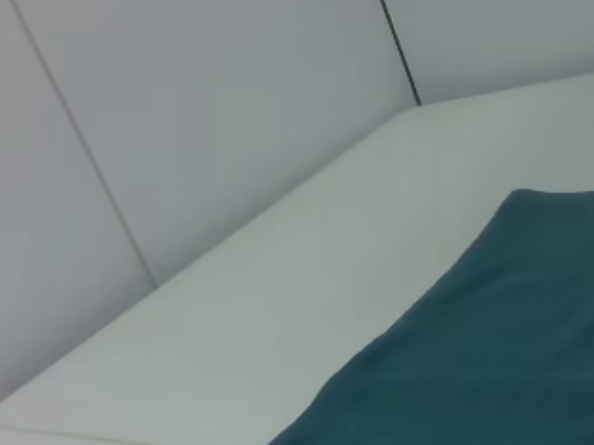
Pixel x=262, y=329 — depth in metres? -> The z-distance from the camera to pixel x=262, y=329 is 0.843 m.
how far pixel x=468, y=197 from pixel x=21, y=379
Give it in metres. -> In the real scene, pixel x=468, y=197 and pixel x=21, y=379 are separated by 0.408 m, point to point.
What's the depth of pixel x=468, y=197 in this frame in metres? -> From the lens, pixel x=468, y=197 is about 0.928 m away.
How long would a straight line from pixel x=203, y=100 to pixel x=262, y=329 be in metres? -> A straight line from pixel x=203, y=100 to pixel x=262, y=329 would be 0.346 m long.
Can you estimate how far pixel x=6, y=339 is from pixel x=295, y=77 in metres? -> The Euclidean distance from pixel x=295, y=77 to pixel x=6, y=339 measures 0.403 m.
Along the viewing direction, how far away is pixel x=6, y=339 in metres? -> In this image, the depth of pixel x=6, y=339 is roughly 0.986 m.
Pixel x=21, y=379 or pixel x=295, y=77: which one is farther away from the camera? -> Depth comparison of pixel x=21, y=379 and pixel x=295, y=77: the farther is pixel x=295, y=77.
